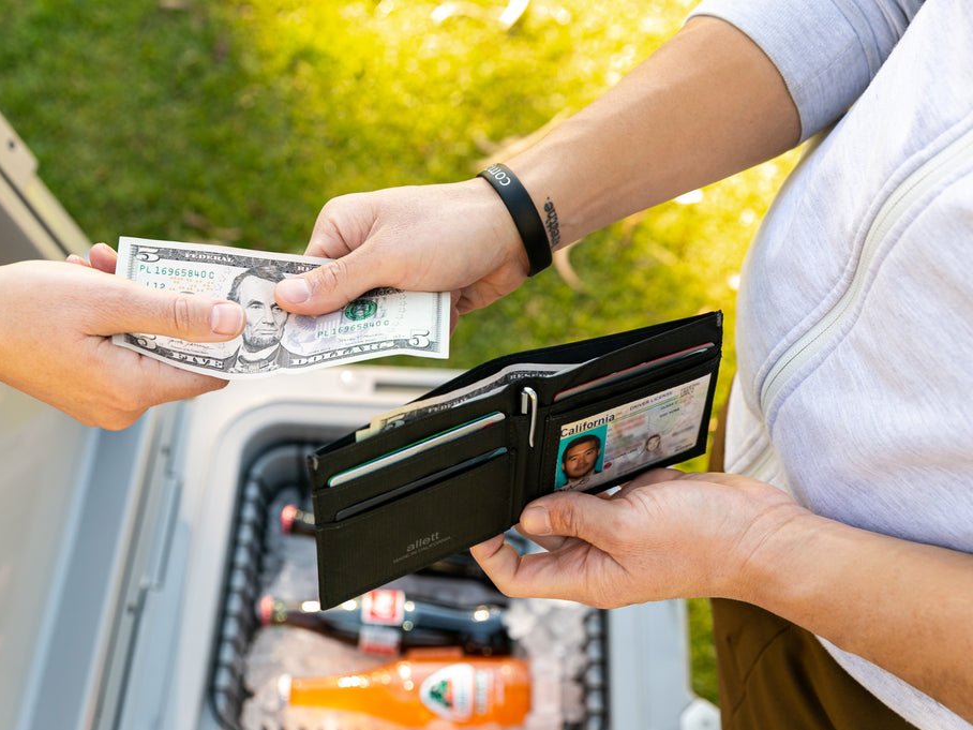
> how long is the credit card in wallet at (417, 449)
Probably 81 mm.
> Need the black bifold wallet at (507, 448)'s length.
Estimated 200 mm.
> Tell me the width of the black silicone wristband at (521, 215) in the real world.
Maybe 14 mm.
